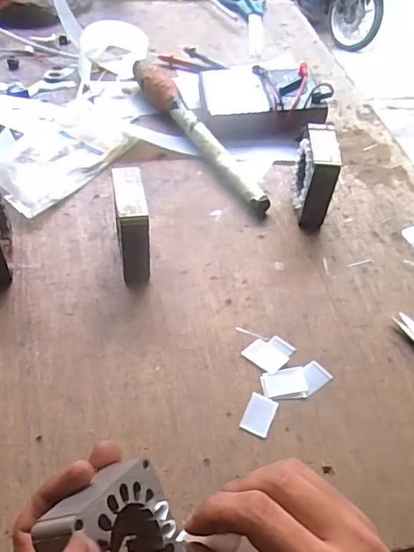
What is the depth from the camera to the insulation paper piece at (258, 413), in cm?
39.2
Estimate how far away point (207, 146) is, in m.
0.58
